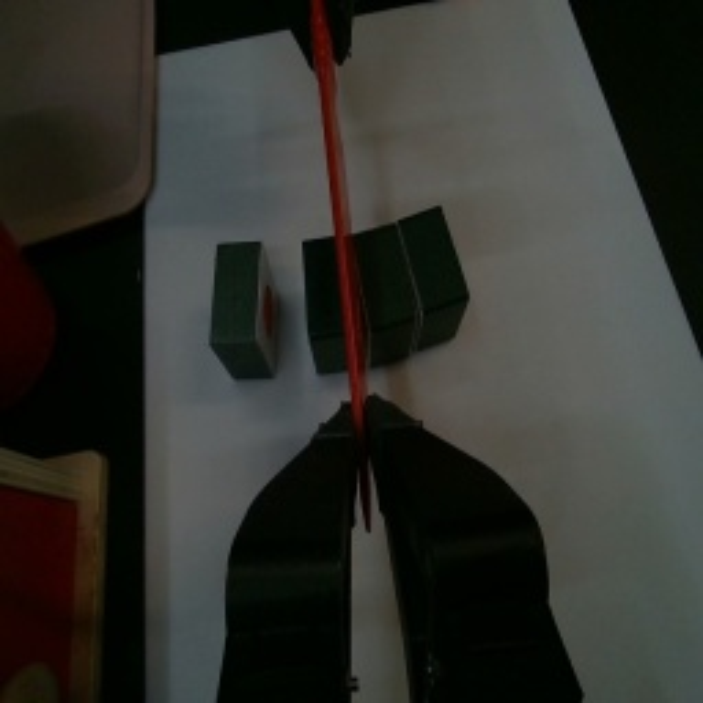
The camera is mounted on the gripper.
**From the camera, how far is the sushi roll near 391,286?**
0.186 meters

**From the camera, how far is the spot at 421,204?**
0.238 meters

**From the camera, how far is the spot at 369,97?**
0.259 meters

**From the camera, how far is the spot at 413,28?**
0.272 meters

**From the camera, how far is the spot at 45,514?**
0.176 meters

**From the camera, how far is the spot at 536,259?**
0.226 meters

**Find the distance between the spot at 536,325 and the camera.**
0.217 meters

